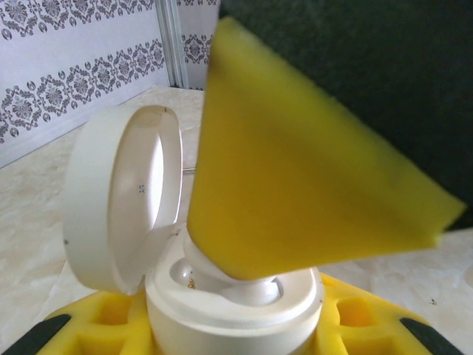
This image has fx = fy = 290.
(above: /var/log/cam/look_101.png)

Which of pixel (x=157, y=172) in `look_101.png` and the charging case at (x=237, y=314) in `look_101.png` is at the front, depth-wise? The charging case at (x=237, y=314) in `look_101.png`
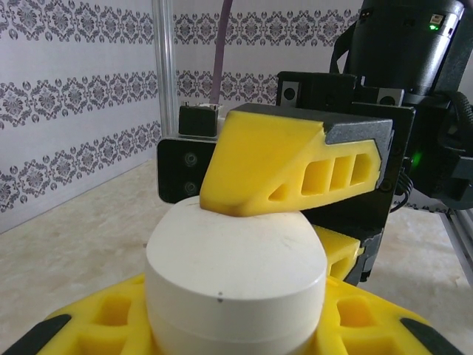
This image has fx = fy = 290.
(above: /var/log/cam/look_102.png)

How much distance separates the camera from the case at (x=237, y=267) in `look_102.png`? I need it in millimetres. ~56 millimeters
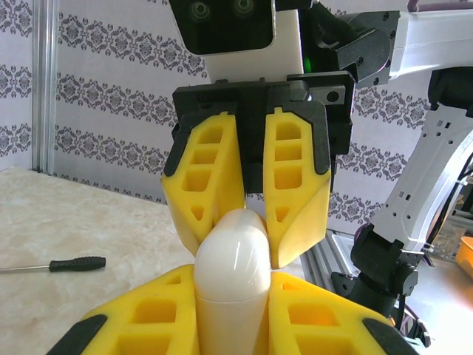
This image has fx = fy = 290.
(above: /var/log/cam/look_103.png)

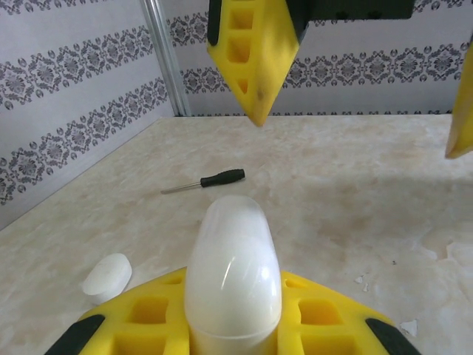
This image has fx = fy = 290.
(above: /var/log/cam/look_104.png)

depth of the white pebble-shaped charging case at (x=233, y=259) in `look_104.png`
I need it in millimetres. ~62 millimeters
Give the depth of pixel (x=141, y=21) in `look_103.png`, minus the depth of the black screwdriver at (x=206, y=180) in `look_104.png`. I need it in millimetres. 184 millimeters
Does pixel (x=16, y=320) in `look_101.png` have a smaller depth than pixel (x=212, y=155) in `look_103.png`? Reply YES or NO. NO
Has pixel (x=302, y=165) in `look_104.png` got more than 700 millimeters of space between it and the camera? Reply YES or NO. NO
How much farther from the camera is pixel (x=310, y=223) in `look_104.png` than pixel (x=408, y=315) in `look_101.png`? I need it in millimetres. 309 millimeters
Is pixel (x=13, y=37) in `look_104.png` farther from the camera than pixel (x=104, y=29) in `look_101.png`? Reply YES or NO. NO
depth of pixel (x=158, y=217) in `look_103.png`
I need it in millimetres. ~633 millimeters
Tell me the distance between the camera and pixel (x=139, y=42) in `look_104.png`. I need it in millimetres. ~745 millimeters
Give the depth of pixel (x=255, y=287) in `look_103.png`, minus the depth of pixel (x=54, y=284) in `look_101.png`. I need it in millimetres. -204 millimeters
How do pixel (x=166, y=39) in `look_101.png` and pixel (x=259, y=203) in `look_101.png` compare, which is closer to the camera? Pixel (x=259, y=203) in `look_101.png`
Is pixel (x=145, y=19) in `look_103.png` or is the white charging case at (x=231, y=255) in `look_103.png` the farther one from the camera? Pixel (x=145, y=19) in `look_103.png`
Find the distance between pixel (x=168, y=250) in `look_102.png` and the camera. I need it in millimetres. ~62 millimeters
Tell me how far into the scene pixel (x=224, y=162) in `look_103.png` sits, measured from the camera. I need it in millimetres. ~120 millimeters
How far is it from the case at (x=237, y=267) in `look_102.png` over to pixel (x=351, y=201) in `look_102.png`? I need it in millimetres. ~96 millimeters
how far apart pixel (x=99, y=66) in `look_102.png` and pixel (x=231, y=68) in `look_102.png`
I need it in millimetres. ~306 millimeters
